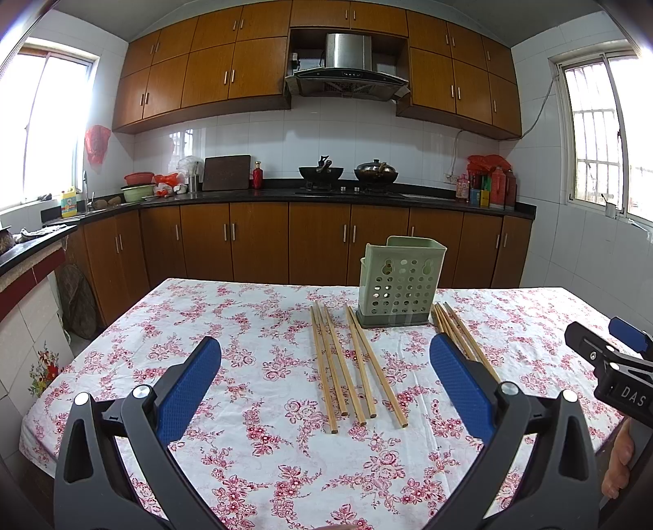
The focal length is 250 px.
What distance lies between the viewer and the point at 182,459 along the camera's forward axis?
155 mm

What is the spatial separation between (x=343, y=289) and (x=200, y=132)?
2127 millimetres

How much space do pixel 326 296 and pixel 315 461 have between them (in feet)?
1.15

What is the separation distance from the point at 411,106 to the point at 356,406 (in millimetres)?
1942

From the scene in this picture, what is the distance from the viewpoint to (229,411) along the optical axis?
22.8cm

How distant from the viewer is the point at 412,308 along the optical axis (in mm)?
409

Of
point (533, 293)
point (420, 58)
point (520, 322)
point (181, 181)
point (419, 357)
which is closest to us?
point (419, 357)

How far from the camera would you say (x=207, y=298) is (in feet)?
1.56

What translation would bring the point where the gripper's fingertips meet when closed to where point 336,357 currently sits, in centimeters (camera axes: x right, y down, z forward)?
(1.5, 9.5, 20.6)

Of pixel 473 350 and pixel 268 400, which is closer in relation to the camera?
pixel 268 400

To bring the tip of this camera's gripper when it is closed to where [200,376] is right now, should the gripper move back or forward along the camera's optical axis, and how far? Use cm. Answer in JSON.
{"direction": "back", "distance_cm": 4.1}

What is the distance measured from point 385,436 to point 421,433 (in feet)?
0.13

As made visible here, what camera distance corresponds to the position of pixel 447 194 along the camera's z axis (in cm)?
203.4

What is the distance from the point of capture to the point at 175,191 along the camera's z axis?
6.087 ft

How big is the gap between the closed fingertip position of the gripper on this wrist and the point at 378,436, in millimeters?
169

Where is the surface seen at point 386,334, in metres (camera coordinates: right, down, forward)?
(0.098, 0.114, 0.391)

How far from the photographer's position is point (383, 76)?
4.356 feet

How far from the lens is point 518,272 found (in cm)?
168.8

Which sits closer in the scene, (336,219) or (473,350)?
(473,350)

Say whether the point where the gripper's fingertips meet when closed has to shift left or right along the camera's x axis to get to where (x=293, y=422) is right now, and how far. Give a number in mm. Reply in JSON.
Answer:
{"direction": "left", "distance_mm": 33}

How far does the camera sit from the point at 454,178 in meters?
1.99

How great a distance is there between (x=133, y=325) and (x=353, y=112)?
6.898 ft

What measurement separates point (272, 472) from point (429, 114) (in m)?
2.20

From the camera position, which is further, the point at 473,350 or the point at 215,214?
the point at 215,214

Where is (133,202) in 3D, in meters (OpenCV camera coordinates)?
(-1.573, -0.508, 1.570)

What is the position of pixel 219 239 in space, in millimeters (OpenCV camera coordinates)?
(-694, -170, 1545)

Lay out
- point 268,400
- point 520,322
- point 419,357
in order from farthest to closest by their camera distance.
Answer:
point 520,322, point 419,357, point 268,400
